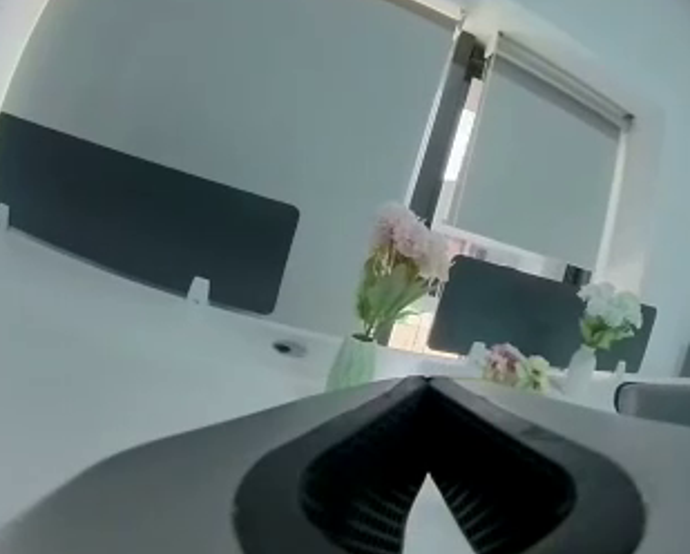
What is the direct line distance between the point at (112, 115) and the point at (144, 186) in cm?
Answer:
32.7 cm
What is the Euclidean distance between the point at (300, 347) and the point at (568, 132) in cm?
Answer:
111.2 cm
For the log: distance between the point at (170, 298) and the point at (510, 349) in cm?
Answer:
66.5 cm
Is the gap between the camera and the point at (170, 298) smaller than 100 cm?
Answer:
yep
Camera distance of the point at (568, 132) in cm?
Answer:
94.6 cm
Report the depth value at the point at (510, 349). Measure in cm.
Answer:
54.7 cm
